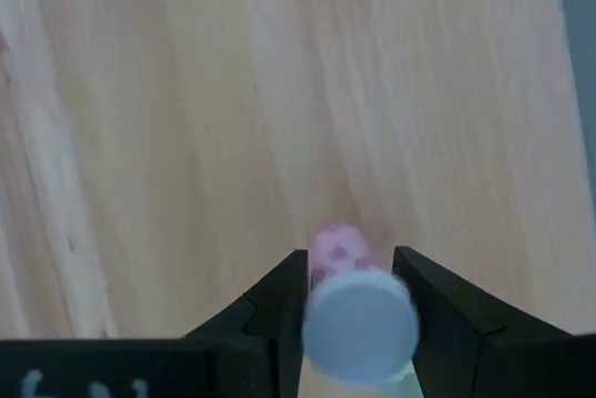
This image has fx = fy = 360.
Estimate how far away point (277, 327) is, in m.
0.07
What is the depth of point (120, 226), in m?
0.13
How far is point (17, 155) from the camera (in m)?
0.28
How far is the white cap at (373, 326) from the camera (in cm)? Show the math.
True size ≈ 2.4 cm
Edge pixels: (302, 334), (417, 322)
Size in the image = √((417 - 302)² + (334 - 322)²) = 116 px
Distance from the camera = focal length × true size / size in the image = 360 × 2.4 / 116 = 7.4 cm
